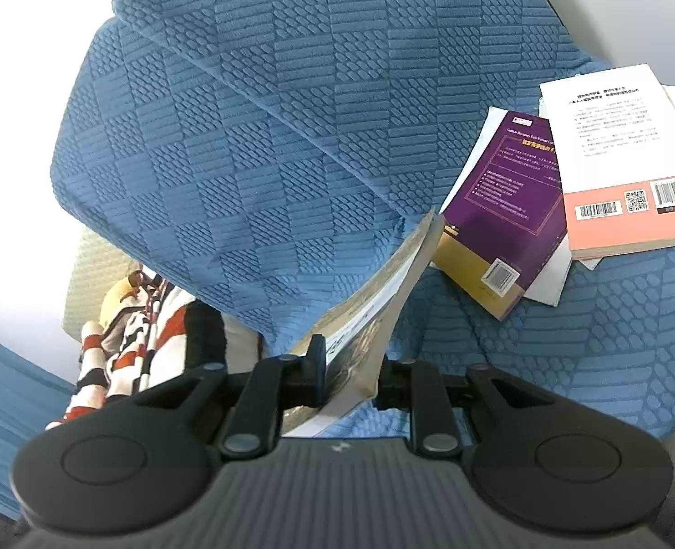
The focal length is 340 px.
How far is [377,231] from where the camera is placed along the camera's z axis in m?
0.464

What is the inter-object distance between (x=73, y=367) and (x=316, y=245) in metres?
2.805

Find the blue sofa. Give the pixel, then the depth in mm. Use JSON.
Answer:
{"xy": [291, 119], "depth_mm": 333}

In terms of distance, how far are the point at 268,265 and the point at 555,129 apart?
16.92 inches

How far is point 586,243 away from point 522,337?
0.095 meters

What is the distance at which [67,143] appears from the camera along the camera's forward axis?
1.176ft

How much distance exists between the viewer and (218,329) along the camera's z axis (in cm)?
58.3

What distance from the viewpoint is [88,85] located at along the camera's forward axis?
0.309 meters

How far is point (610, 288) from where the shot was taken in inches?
7.90

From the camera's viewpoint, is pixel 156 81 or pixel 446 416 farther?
pixel 156 81

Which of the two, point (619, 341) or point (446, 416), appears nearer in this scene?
point (446, 416)

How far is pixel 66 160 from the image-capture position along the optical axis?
0.375 meters

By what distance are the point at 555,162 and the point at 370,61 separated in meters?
0.217

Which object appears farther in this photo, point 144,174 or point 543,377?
point 144,174

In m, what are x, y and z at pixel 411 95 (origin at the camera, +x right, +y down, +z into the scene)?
(0.083, -0.200, 0.336)

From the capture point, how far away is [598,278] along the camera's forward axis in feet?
0.698

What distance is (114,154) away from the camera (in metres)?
0.380

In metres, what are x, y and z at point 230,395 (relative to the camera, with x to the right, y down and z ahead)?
(-0.029, 0.033, 0.085)
